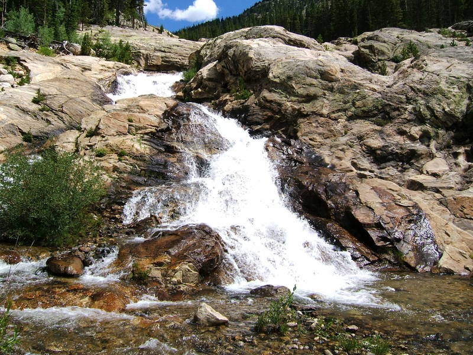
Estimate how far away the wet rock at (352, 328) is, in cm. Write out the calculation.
Endpoints: (345, 327), (358, 329)
Actual span: about 25.3 cm
Span in the image = sqrt((358 - 345)^2 + (329 - 327)^2) = 13 px
Focal length: about 310 px
Depth = focal length * actual span / span in the image = 310 * 25.3 / 13 = 603.3 cm
